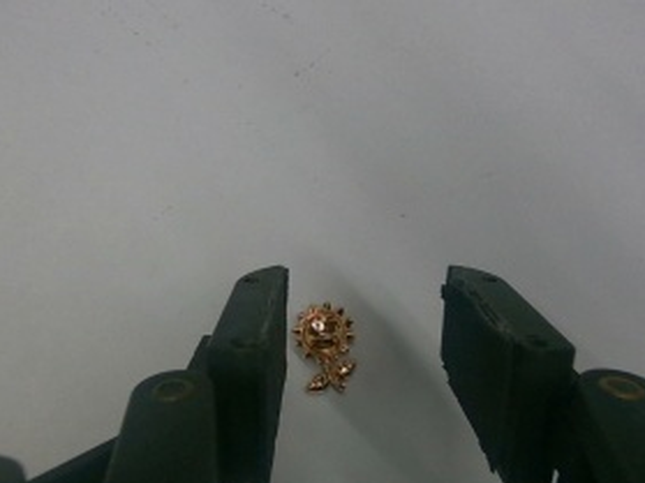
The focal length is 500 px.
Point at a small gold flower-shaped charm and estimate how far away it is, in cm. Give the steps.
Pixel: (324, 345)
Edges: (321, 306), (326, 387)
Span in pixels = √((326 - 321)² + (387 - 306)²) = 81 px
Real span ≈ 2.0 cm
Depth = focal length · real span / span in pixels = 500 · 2.0 / 81 = 12.3 cm
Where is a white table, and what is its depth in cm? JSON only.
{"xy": [61, 139], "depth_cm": 13.6}
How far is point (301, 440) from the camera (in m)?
0.12
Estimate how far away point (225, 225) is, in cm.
13.1
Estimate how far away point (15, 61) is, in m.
0.14
